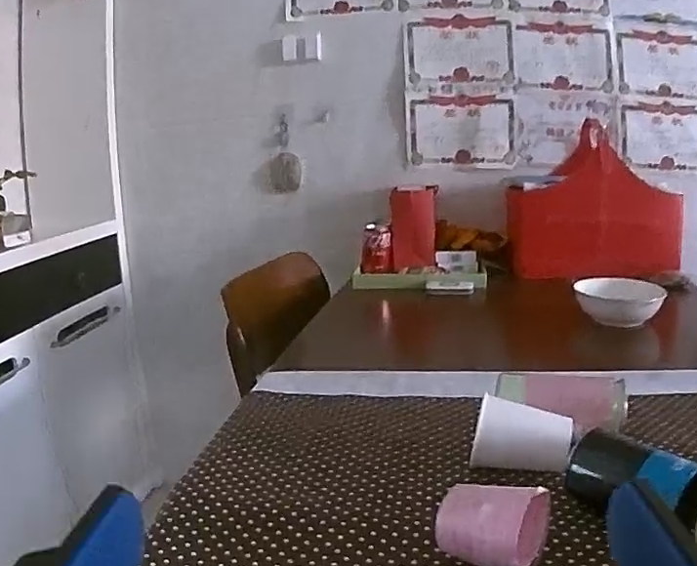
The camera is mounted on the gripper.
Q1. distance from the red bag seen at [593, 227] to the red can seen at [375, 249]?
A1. 51 centimeters

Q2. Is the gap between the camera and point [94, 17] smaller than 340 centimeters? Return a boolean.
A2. true

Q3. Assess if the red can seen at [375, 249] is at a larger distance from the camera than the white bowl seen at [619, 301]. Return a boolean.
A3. true

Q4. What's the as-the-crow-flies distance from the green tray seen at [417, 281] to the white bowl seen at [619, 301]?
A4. 47 centimeters

